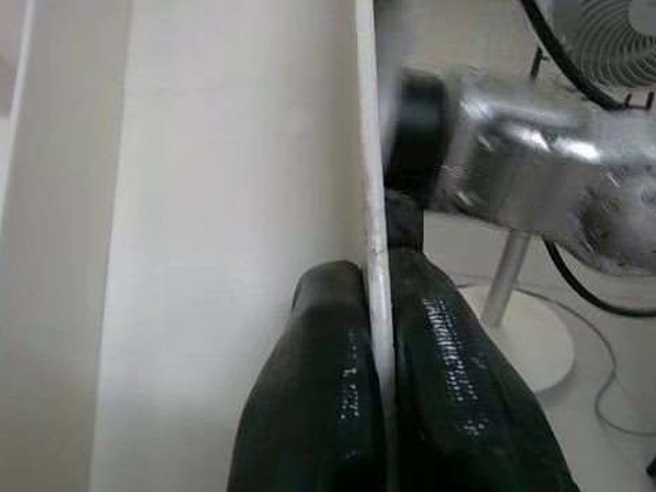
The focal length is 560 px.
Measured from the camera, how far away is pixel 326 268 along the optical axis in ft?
0.281

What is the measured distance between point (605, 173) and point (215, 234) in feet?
0.494

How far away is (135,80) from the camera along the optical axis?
0.173 meters

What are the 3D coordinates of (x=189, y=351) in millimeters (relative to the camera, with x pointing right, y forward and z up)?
(-33, 135, -25)

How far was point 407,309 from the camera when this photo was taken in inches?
2.92

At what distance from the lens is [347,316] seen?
7.3 centimetres

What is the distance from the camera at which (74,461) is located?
0.122 metres

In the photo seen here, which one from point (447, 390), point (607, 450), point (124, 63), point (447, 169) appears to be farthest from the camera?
point (607, 450)

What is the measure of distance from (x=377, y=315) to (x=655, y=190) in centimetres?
17.6

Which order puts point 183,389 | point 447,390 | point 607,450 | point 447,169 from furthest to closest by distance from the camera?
1. point 607,450
2. point 447,169
3. point 183,389
4. point 447,390

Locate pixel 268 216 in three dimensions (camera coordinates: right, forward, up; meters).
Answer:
(-0.015, 0.144, 0.008)

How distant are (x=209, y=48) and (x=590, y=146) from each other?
0.143 meters

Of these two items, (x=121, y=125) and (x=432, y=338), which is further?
(x=121, y=125)

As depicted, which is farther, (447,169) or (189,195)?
(447,169)

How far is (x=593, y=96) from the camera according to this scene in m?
0.257

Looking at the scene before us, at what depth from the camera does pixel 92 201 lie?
0.148 meters

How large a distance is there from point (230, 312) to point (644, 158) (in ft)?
0.542

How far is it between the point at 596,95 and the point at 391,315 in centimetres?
23.1

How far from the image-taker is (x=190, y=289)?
5.56 inches

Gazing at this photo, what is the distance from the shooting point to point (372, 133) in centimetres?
8.4

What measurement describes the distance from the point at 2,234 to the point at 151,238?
0.145ft

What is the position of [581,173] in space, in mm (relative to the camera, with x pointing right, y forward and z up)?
(96, 214, 27)

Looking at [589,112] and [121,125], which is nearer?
[121,125]
